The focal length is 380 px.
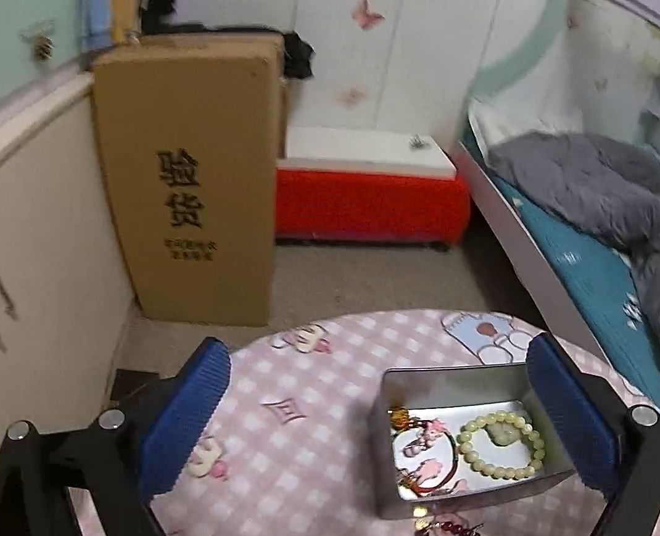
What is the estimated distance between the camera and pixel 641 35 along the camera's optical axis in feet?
3.72

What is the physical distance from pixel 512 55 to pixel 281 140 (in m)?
1.03

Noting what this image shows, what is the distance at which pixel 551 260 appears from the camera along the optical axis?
940 mm

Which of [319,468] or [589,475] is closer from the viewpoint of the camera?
[589,475]

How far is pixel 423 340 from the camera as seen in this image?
34.8 centimetres

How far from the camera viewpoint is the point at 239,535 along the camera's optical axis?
20.8 centimetres

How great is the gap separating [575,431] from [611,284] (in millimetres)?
1062

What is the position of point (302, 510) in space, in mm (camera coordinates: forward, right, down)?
(227, -24, 169)

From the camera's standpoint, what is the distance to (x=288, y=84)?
117.6 cm

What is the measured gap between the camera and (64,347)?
2.287 feet

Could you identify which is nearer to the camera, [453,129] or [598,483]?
[598,483]

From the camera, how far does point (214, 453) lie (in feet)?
0.83

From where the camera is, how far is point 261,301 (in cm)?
116.6

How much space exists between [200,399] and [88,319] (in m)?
0.93

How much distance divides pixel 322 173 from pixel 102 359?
0.93m

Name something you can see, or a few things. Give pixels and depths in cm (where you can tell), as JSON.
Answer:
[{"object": "pink bear-print cloth", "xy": [277, 494], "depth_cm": 23.5}, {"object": "grey blanket", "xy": [623, 222], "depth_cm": 92.0}, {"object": "tall cardboard box", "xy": [191, 173], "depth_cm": 85.1}, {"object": "grey metal tin", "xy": [506, 497], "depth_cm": 20.9}, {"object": "pale green bead bracelet", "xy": [499, 445]}]

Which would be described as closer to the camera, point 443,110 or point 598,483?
point 598,483

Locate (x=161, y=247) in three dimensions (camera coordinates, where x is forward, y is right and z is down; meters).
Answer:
(0.987, -0.470, -0.047)
